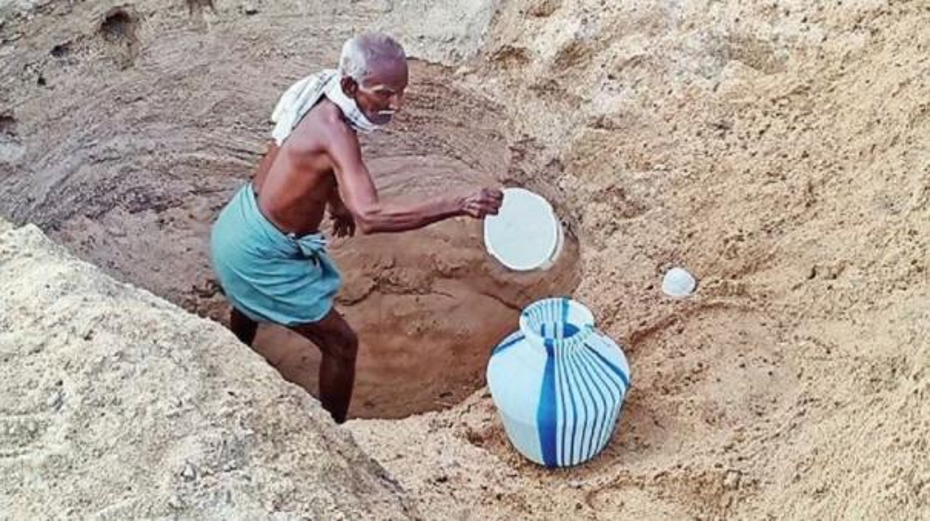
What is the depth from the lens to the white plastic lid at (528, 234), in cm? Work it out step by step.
Opposite edges: (524, 188), (524, 271)
Actual span parallel to the image plane ≈ 21.3 cm
Apparent span = 271 − 188 = 83 px
Focal length ≈ 1290 px
Depth = focal length × actual span ÷ apparent span = 1290 × 21.3 ÷ 83 = 331.0 cm
